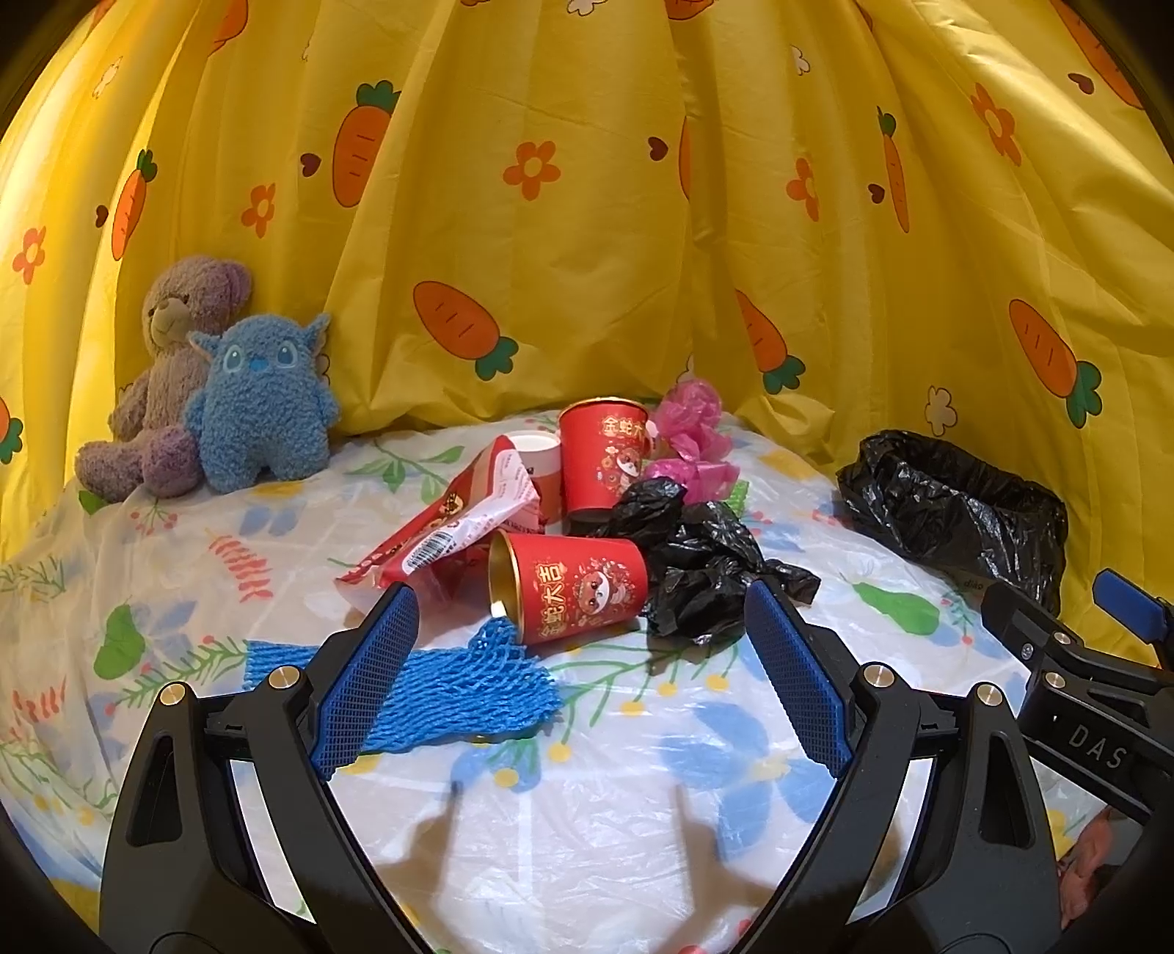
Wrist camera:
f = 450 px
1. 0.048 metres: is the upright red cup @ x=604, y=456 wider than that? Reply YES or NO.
YES
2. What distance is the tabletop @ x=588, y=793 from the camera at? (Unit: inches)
6.4 inches
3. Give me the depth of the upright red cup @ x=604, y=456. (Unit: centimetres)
32.4 centimetres
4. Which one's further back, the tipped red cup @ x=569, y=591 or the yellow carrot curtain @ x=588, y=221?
The yellow carrot curtain
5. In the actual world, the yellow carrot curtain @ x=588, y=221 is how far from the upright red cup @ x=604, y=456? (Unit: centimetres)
32.7 centimetres
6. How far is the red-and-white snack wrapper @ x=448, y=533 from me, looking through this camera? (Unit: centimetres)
23.7 centimetres
